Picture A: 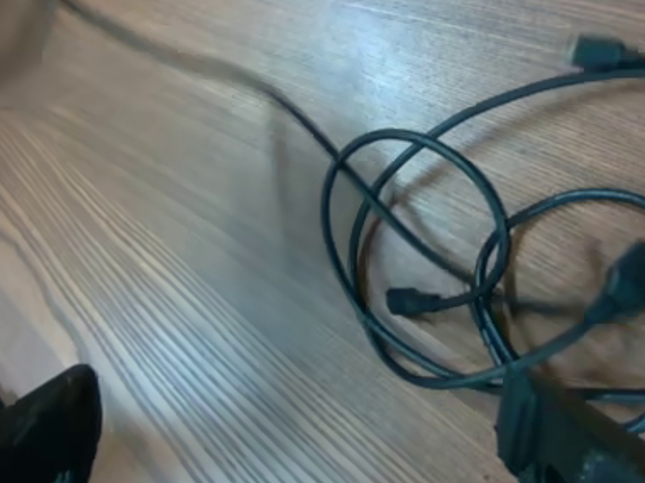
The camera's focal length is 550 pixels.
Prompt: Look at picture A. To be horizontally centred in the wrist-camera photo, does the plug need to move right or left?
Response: Left

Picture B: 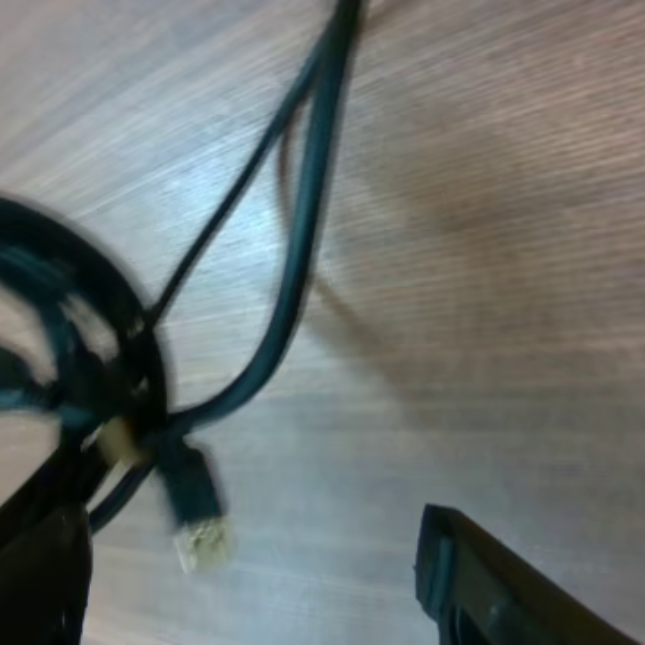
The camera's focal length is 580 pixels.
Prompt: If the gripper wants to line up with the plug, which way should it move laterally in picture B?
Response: Left

